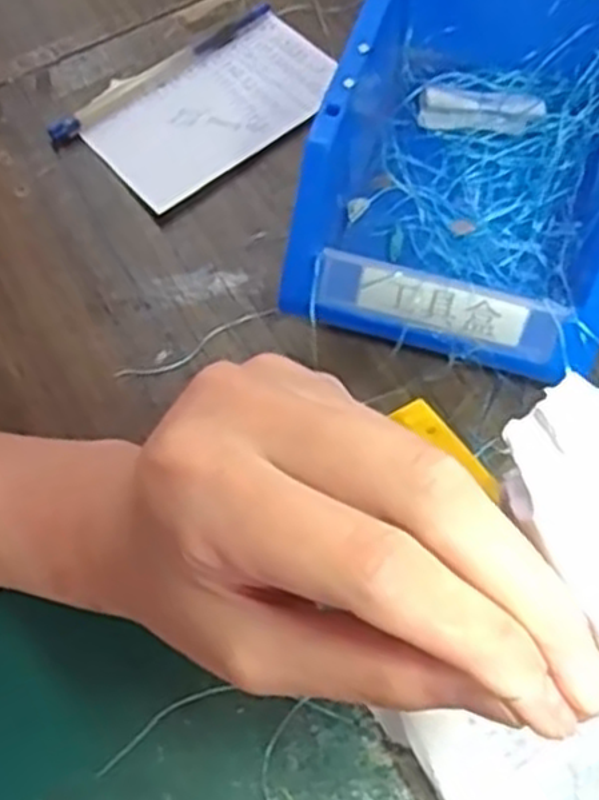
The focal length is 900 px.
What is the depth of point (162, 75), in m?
0.447
